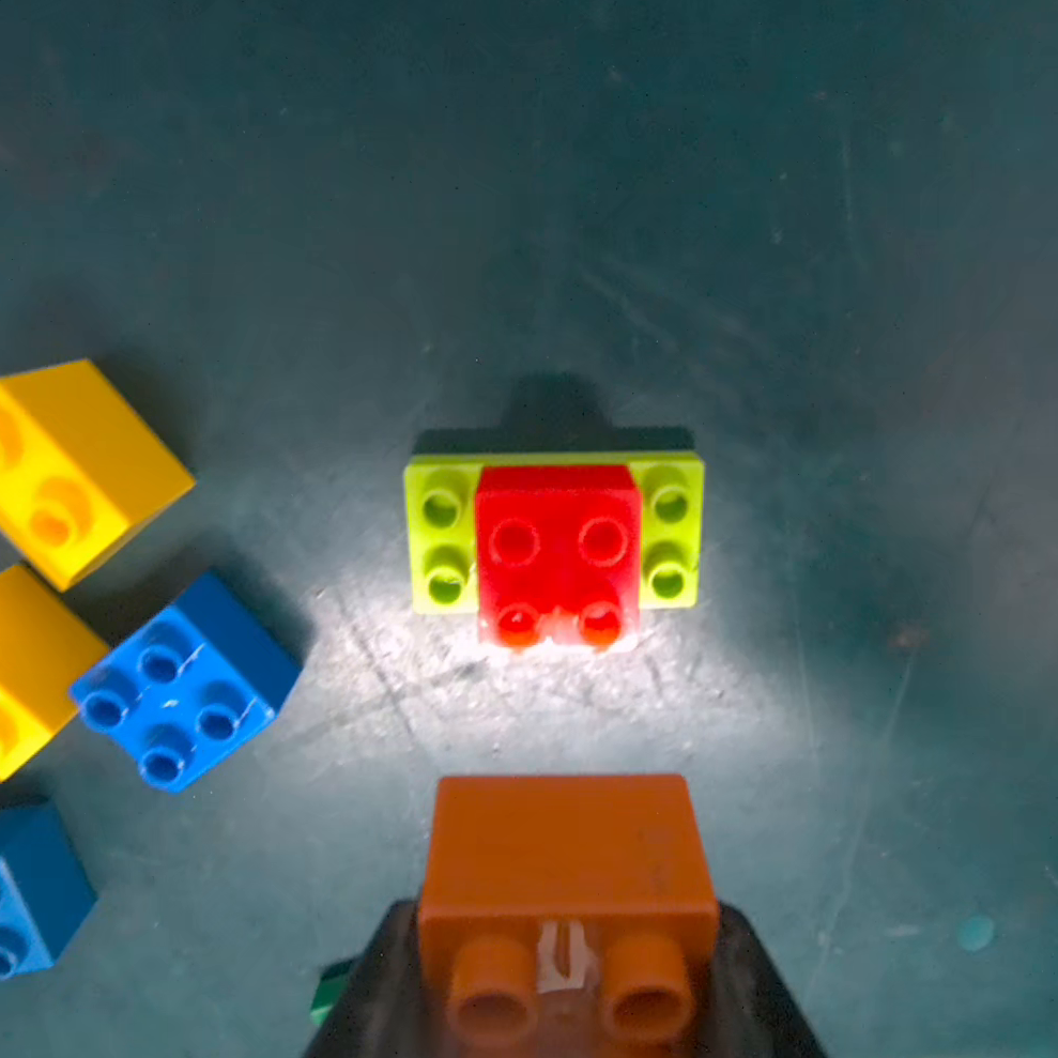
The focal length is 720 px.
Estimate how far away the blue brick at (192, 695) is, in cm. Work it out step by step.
Actual size ~ 3.0 cm
Edge pixels: (138, 632), (238, 747)
Size in the image = sqrt((238 - 138)**2 + (747 - 632)**2) = 152 px
Depth = focal length * actual size / size in the image = 720 * 3.0 / 152 = 14.2 cm
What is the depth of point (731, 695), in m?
0.176
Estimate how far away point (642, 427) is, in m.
0.156
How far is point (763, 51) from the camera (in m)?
0.135
